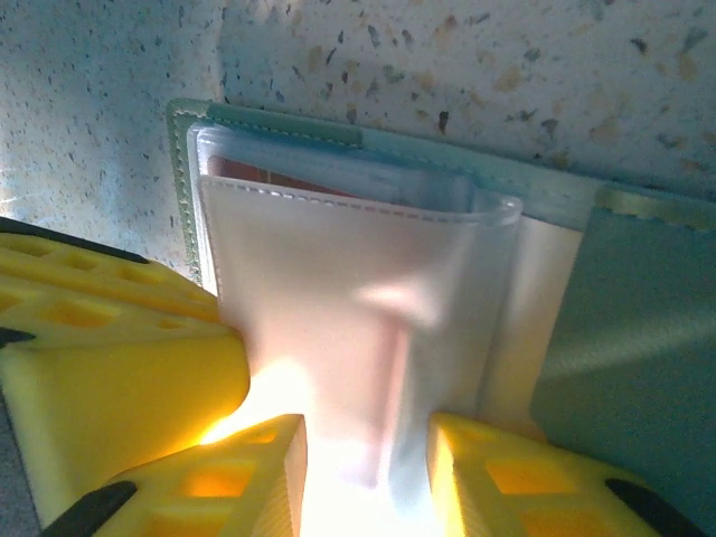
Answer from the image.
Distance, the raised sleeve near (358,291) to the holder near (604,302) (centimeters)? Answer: About 4 centimeters.
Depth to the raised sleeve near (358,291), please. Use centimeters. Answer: About 8 centimeters.
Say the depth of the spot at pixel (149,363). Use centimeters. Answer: About 7 centimeters.
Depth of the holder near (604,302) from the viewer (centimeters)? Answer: About 6 centimeters.
